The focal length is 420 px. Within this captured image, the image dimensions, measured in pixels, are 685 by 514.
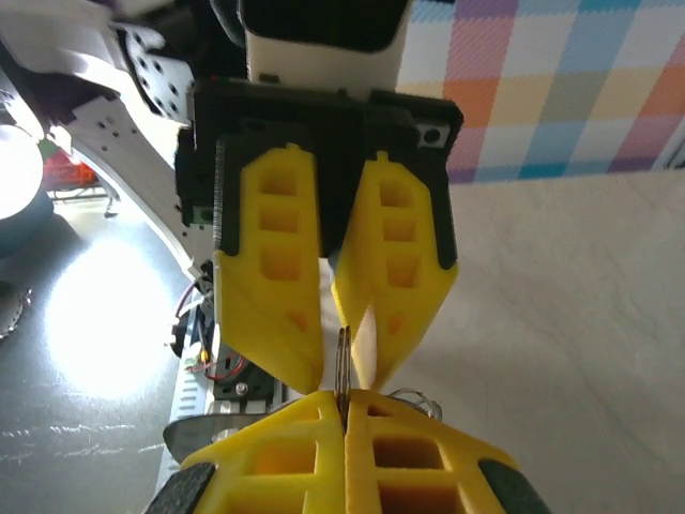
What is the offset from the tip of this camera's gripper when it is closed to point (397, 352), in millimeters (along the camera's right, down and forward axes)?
(13, -12, 10)

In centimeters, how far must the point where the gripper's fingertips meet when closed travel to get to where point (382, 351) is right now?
1.8

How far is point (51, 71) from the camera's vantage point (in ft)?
1.069

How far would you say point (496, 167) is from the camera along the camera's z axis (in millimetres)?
784

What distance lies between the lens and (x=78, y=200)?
745mm

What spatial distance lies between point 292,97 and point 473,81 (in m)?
0.607

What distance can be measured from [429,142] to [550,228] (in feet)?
1.905

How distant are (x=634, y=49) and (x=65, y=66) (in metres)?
0.746

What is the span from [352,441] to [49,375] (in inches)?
23.29

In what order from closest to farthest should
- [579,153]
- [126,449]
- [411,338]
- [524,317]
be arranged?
[411,338] < [126,449] < [524,317] < [579,153]

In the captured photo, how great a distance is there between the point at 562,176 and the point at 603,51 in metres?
0.239

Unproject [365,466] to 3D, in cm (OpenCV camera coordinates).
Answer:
(0.4, 3.1, 6.2)

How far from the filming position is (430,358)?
0.520 metres

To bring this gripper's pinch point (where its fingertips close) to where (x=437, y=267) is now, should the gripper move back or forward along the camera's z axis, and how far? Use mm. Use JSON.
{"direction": "forward", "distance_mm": 20}

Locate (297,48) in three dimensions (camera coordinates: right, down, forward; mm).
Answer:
(-13, -69, 138)

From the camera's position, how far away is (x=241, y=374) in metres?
0.503

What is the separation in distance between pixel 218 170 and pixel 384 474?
8.4 cm

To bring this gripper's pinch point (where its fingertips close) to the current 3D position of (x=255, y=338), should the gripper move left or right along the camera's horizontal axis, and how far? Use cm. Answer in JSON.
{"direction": "left", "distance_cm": 2.1}

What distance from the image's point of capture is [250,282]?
0.099 m

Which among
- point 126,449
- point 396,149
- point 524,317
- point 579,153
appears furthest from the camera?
point 579,153

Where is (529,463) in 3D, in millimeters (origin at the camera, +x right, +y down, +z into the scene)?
(201, 214, 436)

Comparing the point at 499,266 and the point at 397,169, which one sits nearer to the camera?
the point at 397,169

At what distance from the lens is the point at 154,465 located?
450mm

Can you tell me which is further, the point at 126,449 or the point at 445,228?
the point at 126,449

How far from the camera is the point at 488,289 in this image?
58.4 centimetres

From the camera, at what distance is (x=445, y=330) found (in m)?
0.544

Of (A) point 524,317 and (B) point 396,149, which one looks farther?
(A) point 524,317
